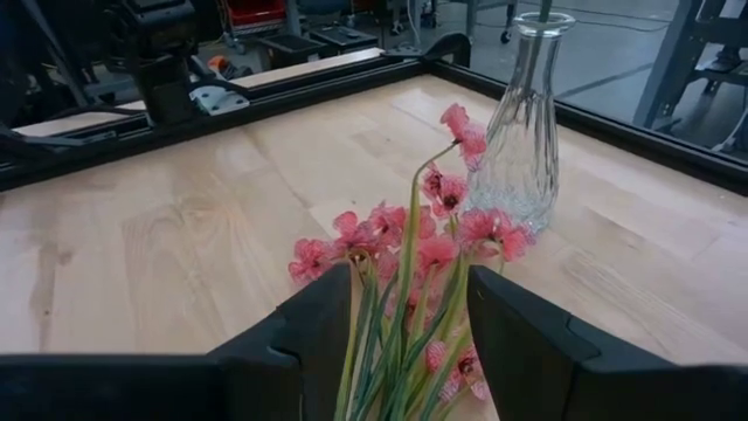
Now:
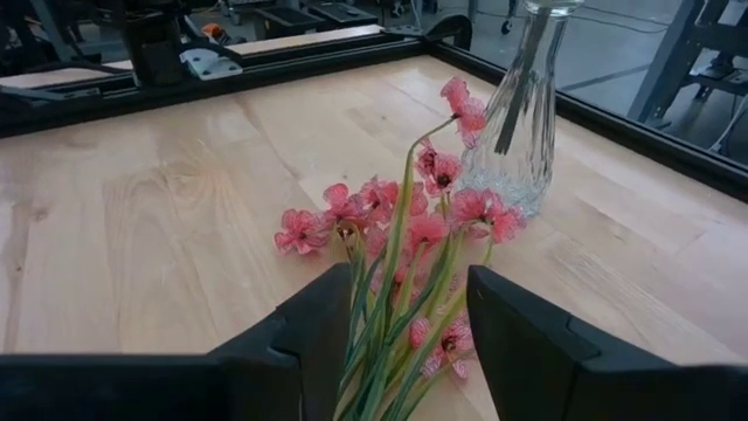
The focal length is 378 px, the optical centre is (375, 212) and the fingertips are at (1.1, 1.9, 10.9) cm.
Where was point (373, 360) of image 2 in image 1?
[391, 387]
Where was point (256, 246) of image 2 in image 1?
[271, 277]
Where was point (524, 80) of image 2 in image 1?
[522, 98]
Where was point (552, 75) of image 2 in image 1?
[549, 92]
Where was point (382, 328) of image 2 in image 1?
[399, 353]
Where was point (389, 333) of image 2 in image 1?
[406, 358]
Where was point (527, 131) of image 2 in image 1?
[530, 147]
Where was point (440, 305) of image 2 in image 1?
[454, 327]
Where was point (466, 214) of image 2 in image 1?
[475, 233]
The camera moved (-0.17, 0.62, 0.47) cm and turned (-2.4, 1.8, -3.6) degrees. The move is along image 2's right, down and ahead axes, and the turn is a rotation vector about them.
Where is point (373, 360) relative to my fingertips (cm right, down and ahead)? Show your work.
Same point in image 1: (391, 387)
Lens distortion: small
With the camera's turn undone = (391, 387) rotated by (2.4, -1.8, 3.6) degrees = (369, 368)
Disparity in y = 368 - 360 = 8 px, too small to triangulate
Estimated depth ~ 18.9 cm
Right of the camera = (x - centre x) * depth / focal length = (373 - 375) * 18.9 / 378 = -0.1 cm
Down from the camera = (y - centre y) * depth / focal length = (360 - 212) * 18.9 / 378 = 7.4 cm
Offset = (right, down, depth) - fingertips = (-0.1, 7.4, 18.9) - (1.1, 1.9, 10.9) = (-1.2, 5.5, 8.0) cm
Between the fingers? no
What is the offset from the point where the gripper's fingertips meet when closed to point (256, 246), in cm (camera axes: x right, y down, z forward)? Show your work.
Same point in image 1: (271, 277)
Lens distortion: small
With the camera's turn undone = (271, 277) rotated by (2.4, -1.8, 3.6) degrees = (255, 254)
Disparity in y = 254 - 246 = 8 px, too small to triangulate
Estimated depth ~ 25.8 cm
Right of the camera = (x - centre x) * depth / focal length = (256 - 375) * 25.8 / 378 = -8.1 cm
Down from the camera = (y - centre y) * depth / focal length = (246 - 212) * 25.8 / 378 = 2.3 cm
Offset = (right, down, depth) - fingertips = (-8.1, 2.3, 25.8) - (1.1, 1.9, 10.9) = (-9.2, 0.4, 14.9) cm
Between the fingers? no
